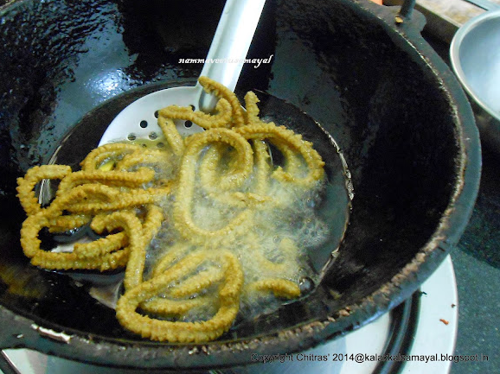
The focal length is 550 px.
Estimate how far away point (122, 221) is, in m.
0.28
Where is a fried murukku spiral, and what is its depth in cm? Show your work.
Pixel: (181, 217)
Endpoints: (25, 253), (321, 175)
Span in the image = sqrt((321 - 25)^2 + (253 - 175)^2) = 306 px
True span ≈ 16.0 cm
Depth = focal length * true span / span in the image = 550 * 16.0 / 306 = 28.8 cm
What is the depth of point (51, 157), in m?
0.34
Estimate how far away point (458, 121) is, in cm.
25.2
